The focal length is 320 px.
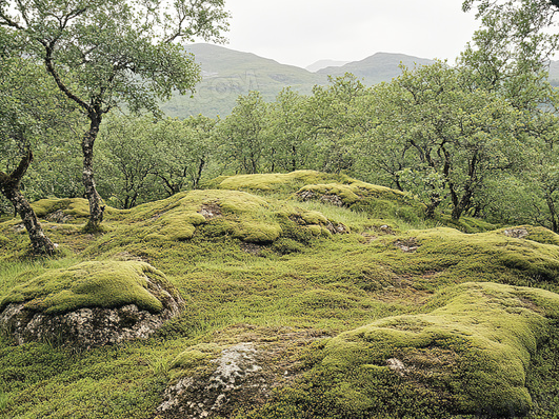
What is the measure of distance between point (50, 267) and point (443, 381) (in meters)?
13.8

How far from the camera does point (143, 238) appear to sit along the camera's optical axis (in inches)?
527

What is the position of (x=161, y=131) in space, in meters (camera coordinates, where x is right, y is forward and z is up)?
(-13.49, 39.05, 9.19)

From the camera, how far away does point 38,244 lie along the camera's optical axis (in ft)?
47.4

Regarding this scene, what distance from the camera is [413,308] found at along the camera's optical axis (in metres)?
7.28

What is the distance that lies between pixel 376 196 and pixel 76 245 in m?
17.4

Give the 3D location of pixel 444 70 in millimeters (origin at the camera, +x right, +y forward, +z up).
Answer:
(11358, 20941, 9527)

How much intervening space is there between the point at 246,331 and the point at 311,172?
21606 millimetres

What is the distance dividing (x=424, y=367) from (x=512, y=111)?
1945 cm

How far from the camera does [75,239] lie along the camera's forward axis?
1664 cm

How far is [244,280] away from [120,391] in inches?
206

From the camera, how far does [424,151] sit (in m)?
21.4

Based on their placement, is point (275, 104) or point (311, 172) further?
point (275, 104)

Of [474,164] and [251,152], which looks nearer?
[474,164]

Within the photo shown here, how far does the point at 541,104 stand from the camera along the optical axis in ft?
79.4

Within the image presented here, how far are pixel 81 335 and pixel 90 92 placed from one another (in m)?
13.4

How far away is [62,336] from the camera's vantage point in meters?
6.78

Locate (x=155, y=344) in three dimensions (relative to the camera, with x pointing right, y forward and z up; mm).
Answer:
(-2461, 6743, -2733)

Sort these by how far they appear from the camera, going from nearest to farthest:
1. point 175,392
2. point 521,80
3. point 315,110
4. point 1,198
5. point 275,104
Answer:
point 175,392, point 521,80, point 1,198, point 315,110, point 275,104

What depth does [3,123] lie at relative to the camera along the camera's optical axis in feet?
40.8

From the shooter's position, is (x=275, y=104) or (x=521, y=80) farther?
(x=275, y=104)

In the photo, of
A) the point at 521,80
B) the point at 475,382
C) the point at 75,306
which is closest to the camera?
the point at 475,382

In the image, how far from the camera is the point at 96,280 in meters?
7.60
